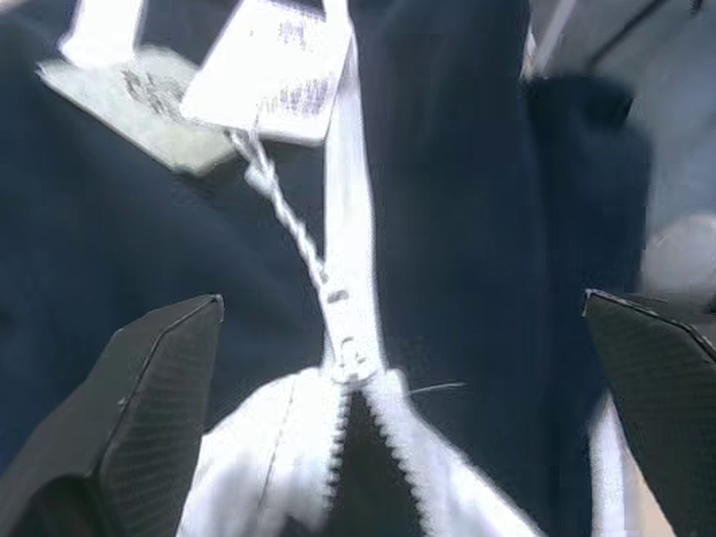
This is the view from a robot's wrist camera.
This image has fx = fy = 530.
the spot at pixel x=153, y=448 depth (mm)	66
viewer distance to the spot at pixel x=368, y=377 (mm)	153
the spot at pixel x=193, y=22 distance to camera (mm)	225
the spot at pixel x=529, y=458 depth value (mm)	152
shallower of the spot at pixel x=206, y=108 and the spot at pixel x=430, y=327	spot at pixel x=430, y=327
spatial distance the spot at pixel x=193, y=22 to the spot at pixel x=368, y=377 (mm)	171
